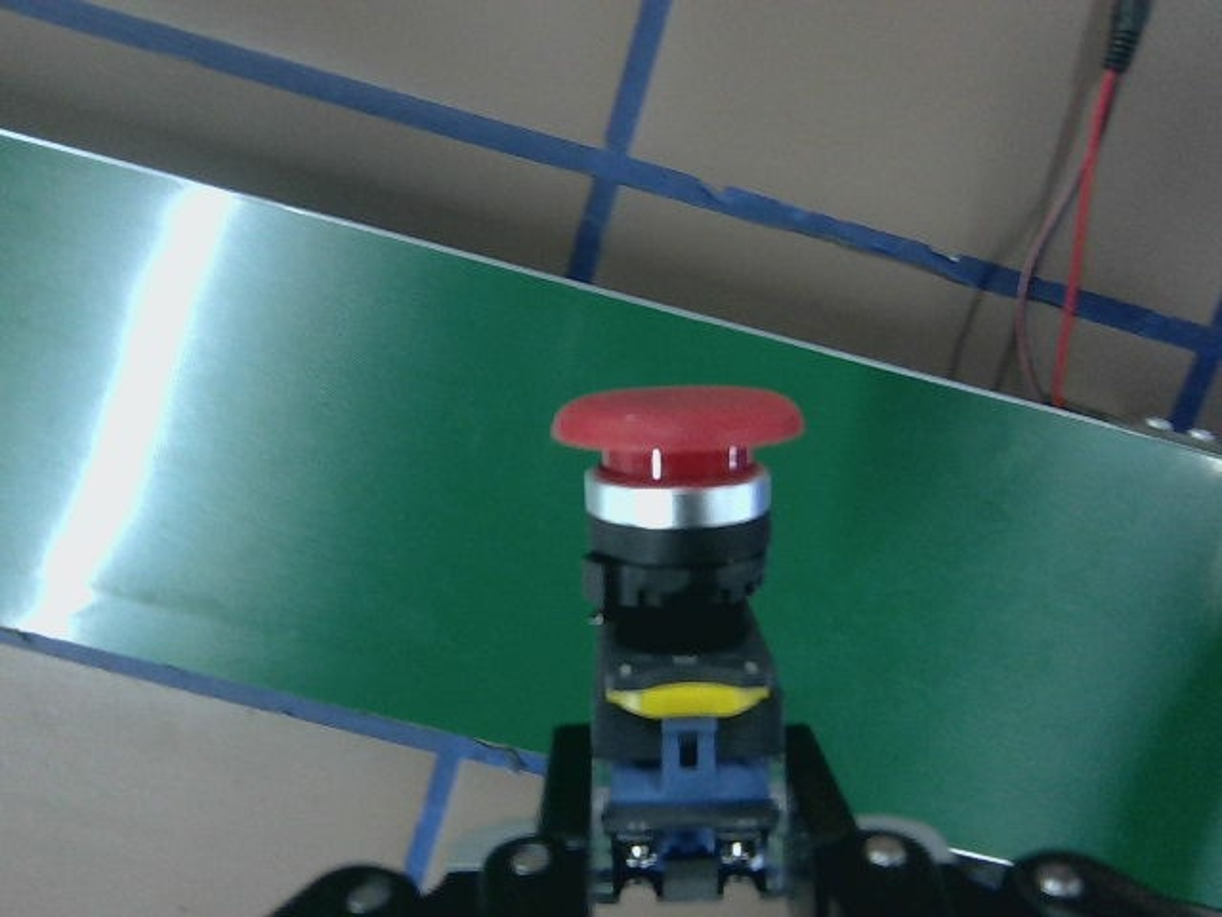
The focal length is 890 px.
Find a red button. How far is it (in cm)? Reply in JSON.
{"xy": [684, 434], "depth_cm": 13.7}
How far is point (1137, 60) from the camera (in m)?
0.311
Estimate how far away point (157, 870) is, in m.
0.387
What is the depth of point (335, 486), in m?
0.276
